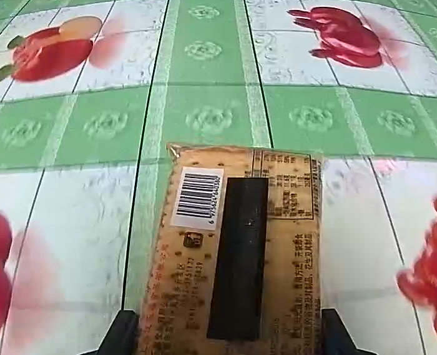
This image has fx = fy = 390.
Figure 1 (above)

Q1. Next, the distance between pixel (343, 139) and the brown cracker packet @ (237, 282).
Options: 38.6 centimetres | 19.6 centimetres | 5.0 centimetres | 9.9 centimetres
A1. 9.9 centimetres

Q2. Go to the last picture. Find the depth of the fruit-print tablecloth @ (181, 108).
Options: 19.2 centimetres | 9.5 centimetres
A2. 19.2 centimetres

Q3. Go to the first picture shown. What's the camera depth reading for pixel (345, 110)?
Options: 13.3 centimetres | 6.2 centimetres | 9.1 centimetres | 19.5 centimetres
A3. 19.5 centimetres

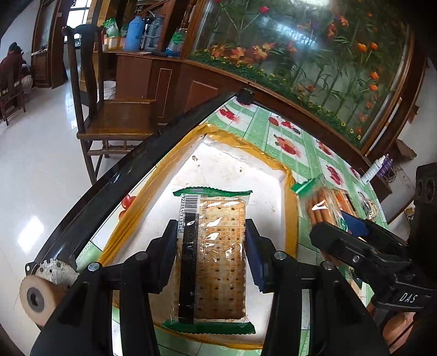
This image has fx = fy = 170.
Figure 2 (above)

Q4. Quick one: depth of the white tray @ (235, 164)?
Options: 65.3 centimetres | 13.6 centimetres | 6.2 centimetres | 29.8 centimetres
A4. 29.8 centimetres

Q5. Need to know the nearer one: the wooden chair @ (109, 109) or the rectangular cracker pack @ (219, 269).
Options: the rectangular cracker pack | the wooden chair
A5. the rectangular cracker pack

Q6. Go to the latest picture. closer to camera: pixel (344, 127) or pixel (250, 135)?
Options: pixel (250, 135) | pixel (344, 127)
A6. pixel (250, 135)

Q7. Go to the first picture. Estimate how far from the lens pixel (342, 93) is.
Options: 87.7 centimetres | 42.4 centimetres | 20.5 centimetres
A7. 20.5 centimetres

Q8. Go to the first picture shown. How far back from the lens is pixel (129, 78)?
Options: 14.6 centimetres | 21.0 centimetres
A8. 21.0 centimetres

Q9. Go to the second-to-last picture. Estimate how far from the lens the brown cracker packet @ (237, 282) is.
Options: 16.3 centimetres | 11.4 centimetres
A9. 11.4 centimetres

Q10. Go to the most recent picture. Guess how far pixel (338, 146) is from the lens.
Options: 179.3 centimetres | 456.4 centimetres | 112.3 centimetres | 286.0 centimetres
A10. 112.3 centimetres

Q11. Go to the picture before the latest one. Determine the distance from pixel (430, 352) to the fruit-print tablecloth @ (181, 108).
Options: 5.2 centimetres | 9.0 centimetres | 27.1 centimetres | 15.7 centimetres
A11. 15.7 centimetres

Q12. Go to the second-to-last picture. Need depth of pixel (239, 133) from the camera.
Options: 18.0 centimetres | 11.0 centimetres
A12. 18.0 centimetres

